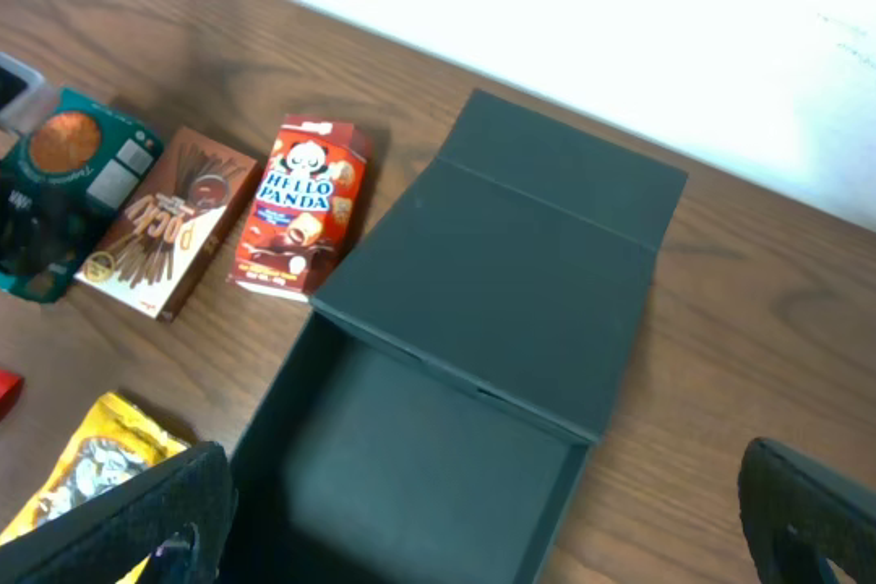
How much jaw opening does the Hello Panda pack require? Close to 7.3 centimeters.
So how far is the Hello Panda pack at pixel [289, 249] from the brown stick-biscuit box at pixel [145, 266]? approx 12.1 centimeters
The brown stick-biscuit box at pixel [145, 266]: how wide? I'd put it at 8.0 centimeters.
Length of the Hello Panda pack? I'd say 14.4 centimeters.
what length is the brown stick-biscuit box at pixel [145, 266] I'd say 14.6 centimeters.
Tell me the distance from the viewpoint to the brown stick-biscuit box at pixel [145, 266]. Its depth is about 40.8 centimeters.
